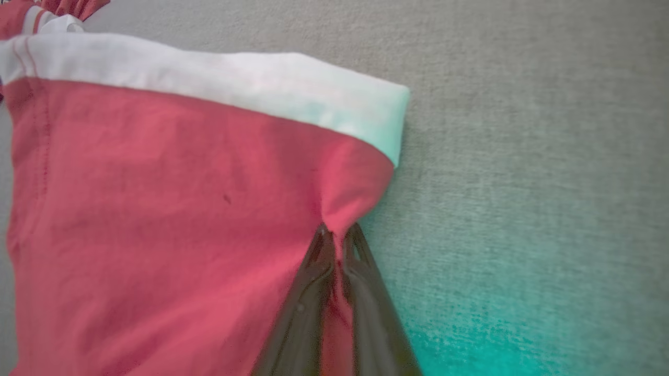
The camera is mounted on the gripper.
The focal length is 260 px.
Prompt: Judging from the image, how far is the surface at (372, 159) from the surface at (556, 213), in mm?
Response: roughly 65 millimeters

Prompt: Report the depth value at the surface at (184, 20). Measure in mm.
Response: roughly 197 millimeters

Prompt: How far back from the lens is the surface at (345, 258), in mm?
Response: roughly 82 millimeters

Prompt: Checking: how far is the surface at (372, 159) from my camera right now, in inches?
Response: roughly 3.7 inches

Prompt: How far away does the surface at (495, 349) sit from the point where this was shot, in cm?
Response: roughly 8.1 centimeters

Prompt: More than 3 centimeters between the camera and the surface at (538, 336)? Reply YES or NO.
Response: YES

